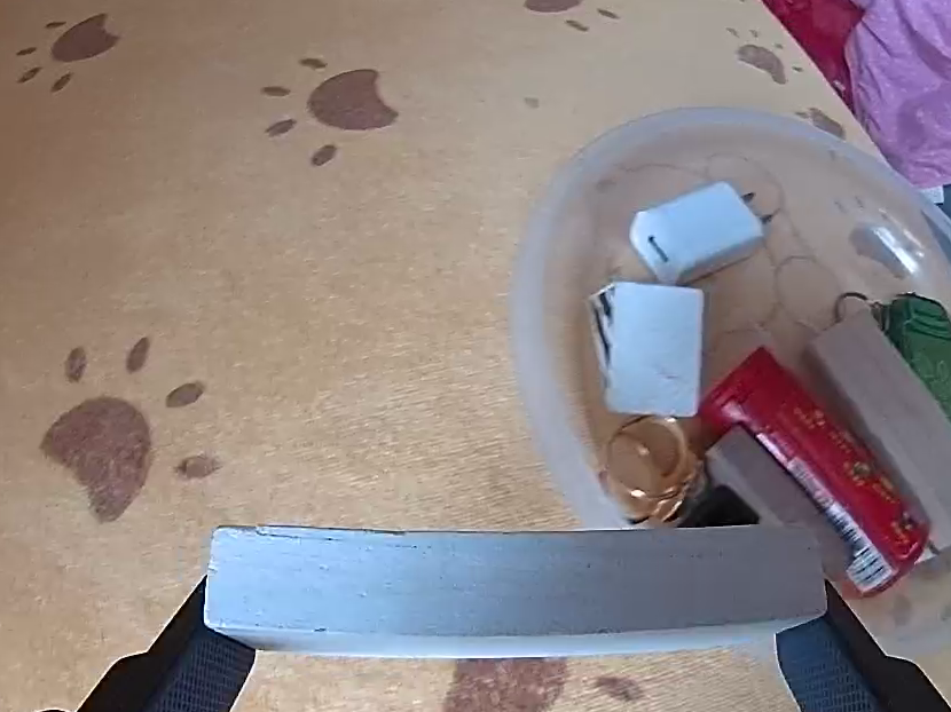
Give me the width of the white block at (x=706, y=228), please. 3.1 cm
What is the Euclidean distance between the white block at (x=706, y=228) and the paw-print cloth at (x=133, y=243)? 22.2 cm
